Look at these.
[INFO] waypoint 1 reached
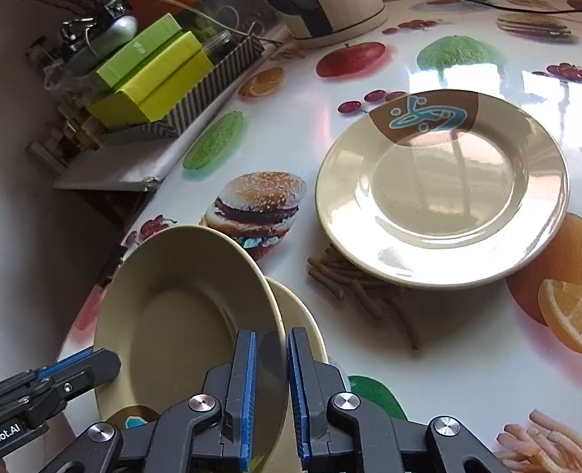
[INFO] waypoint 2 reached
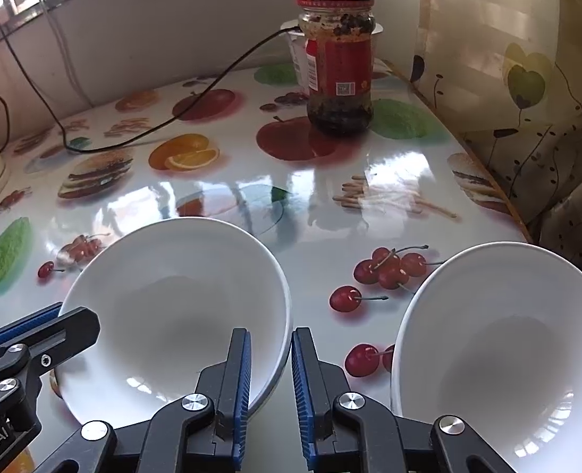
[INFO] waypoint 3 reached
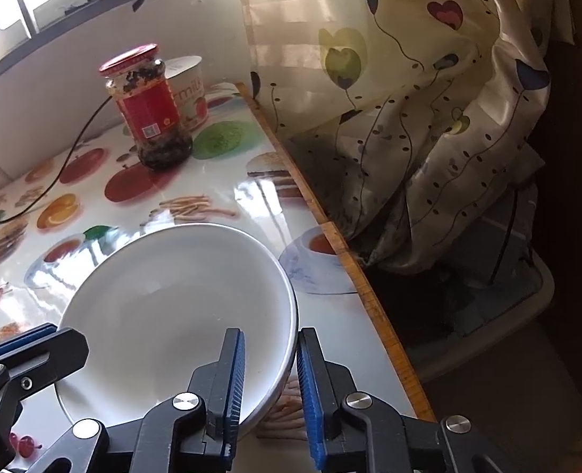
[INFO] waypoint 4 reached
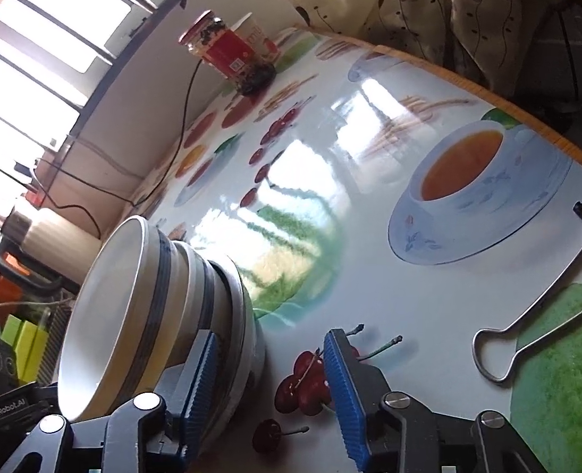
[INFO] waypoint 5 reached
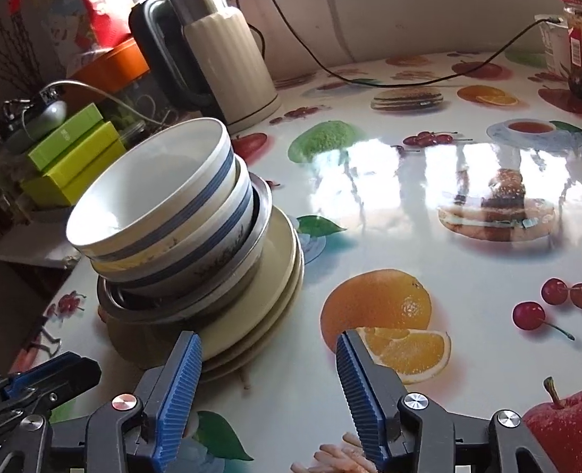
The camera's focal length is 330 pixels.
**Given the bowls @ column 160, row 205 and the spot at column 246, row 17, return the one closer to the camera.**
The nearer one is the bowls @ column 160, row 205.

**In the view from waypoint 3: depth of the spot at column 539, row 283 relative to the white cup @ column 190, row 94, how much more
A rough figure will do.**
Roughly 14 centimeters farther from the camera.

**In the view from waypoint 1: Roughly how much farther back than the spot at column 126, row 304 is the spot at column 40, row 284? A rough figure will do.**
The spot at column 40, row 284 is farther by 64 centimeters.

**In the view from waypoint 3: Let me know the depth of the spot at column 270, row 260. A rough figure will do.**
Close to 14 centimeters.

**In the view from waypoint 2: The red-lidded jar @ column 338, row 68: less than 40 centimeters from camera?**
Yes.

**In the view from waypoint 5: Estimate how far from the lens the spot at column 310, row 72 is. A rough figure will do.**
The depth is 59 centimeters.

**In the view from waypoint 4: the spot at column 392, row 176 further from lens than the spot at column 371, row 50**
No.

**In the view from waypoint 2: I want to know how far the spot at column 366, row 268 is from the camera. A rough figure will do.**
It's roughly 20 centimeters from the lens.

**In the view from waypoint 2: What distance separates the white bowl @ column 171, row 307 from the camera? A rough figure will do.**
16 centimeters from the camera.

